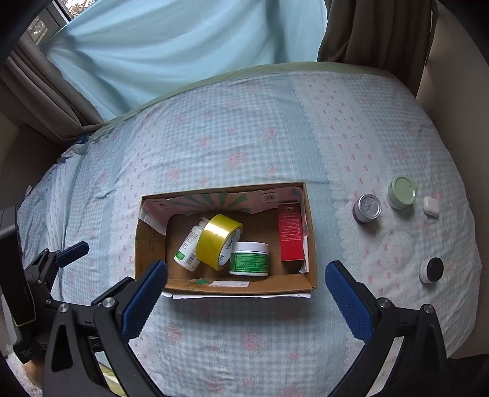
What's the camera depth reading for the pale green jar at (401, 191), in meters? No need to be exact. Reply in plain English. The distance between the lens and the pale green jar at (401, 191) is 0.29 m.
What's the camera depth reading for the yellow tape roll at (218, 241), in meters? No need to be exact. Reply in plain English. The distance between the lens and the yellow tape roll at (218, 241) is 0.29 m.
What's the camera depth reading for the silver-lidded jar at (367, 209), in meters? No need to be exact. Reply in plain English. The distance between the lens and the silver-lidded jar at (367, 209) is 0.30 m.
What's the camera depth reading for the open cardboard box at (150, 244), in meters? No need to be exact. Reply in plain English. The distance between the lens and the open cardboard box at (150, 244) is 0.35 m.
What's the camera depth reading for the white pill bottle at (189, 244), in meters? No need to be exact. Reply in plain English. The distance between the lens and the white pill bottle at (189, 244) is 0.35 m.
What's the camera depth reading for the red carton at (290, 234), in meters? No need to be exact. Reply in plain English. The distance between the lens and the red carton at (290, 234) is 0.32 m.
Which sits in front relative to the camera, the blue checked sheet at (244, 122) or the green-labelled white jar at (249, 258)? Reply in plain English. For the blue checked sheet at (244, 122) versus the green-labelled white jar at (249, 258), closer to the camera is the green-labelled white jar.
